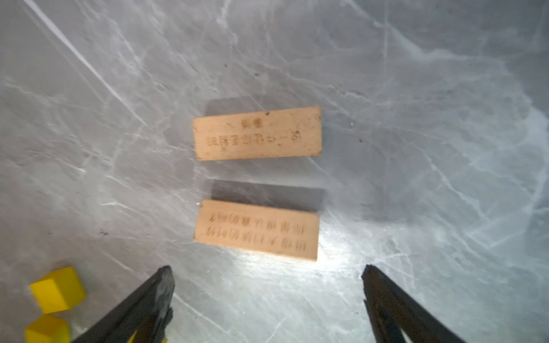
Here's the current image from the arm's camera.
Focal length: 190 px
fingertip-nearest of the tan plank @ (284, 132), the yellow cube @ (58, 289)	tan plank
